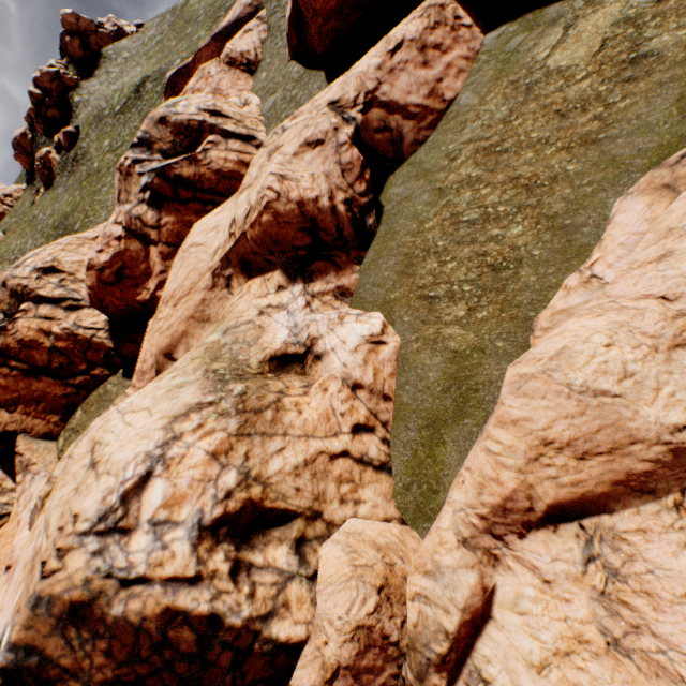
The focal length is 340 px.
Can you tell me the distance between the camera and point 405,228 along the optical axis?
13250mm

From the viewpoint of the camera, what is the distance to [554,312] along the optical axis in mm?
8992

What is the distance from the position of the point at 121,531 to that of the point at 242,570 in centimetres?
277

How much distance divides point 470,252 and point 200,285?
12465mm

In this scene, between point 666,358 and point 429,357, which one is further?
point 429,357

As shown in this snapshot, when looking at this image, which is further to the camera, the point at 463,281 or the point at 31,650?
the point at 463,281

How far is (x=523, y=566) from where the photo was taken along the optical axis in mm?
6688

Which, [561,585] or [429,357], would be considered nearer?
[561,585]

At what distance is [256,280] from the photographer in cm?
1459

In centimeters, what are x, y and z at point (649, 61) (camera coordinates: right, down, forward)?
(922, -848, 1034)

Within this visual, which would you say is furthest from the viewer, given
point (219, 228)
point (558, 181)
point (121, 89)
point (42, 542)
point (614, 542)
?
point (121, 89)

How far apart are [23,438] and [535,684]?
31.4 m

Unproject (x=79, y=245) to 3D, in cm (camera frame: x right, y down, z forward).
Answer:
(-2079, -766, 2709)

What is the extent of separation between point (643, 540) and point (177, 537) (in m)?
8.83

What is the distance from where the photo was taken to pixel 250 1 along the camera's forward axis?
107 ft

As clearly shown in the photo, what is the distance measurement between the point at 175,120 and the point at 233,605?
26.4 meters

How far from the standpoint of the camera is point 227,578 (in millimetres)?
7297

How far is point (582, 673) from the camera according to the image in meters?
5.51

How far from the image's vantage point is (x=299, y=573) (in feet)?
25.6

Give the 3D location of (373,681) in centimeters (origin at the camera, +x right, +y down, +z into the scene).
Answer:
(61, 676, 685)

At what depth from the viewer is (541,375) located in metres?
6.89

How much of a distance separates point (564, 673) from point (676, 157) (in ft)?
36.5

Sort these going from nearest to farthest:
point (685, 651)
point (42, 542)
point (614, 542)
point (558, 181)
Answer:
point (685, 651) → point (614, 542) → point (42, 542) → point (558, 181)
